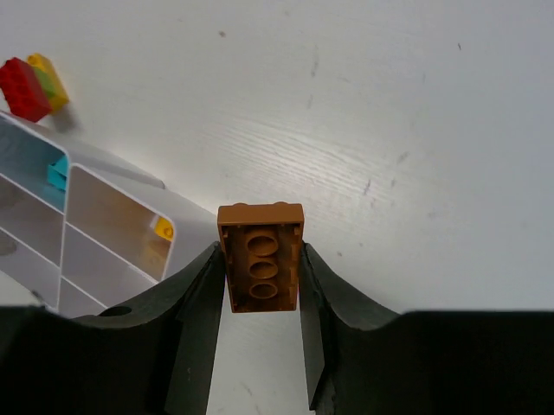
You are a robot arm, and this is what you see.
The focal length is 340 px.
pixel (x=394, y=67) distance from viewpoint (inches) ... 13
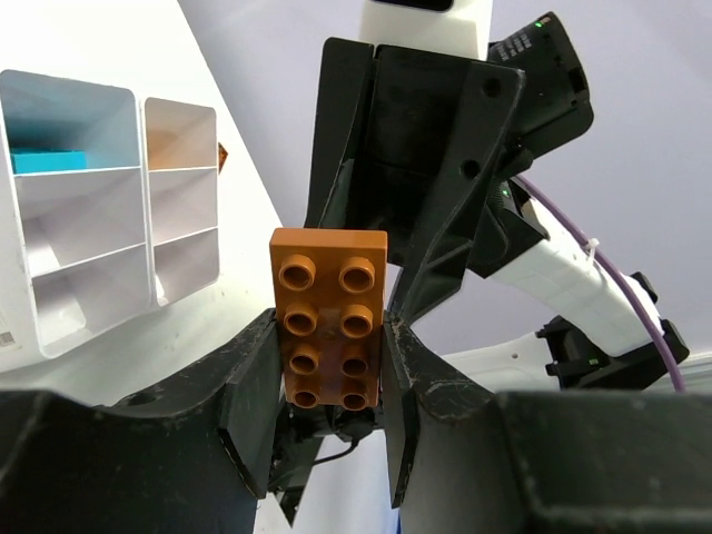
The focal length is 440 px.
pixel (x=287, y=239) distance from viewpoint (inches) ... 5
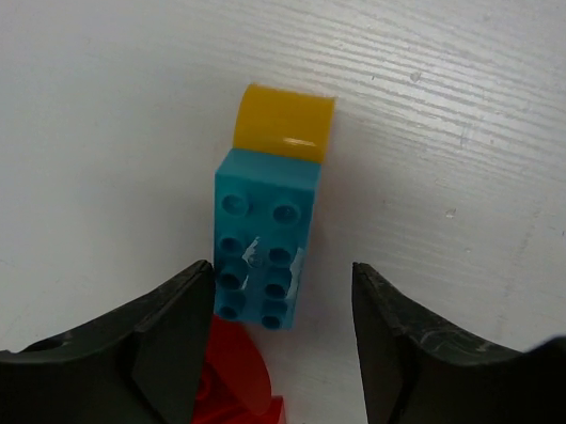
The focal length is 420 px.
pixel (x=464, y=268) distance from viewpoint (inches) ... 7
